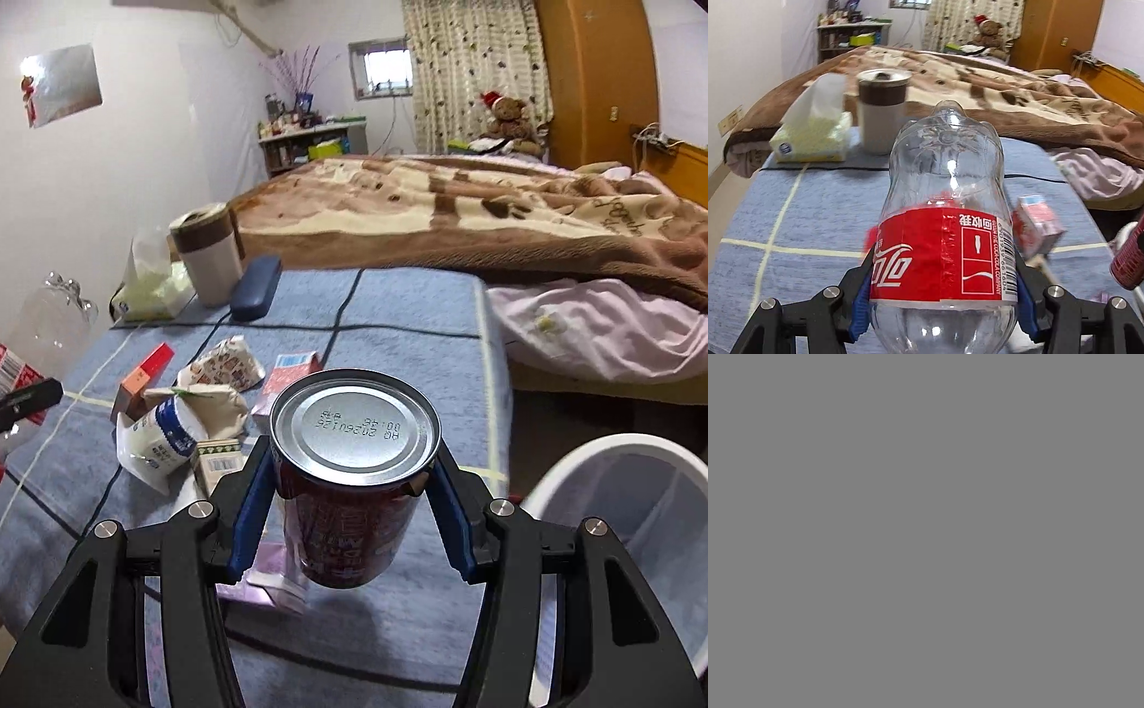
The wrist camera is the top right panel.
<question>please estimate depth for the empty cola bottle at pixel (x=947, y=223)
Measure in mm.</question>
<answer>About 76 millimeters from the camera.</answer>
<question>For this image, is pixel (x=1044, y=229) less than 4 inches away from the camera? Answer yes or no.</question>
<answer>no</answer>
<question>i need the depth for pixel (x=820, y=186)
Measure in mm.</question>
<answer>Roughly 316 millimeters.</answer>
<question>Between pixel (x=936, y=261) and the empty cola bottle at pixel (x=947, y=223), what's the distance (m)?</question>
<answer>Around 0.013 meters, point to point.</answer>
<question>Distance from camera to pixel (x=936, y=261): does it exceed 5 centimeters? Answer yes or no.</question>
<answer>yes</answer>
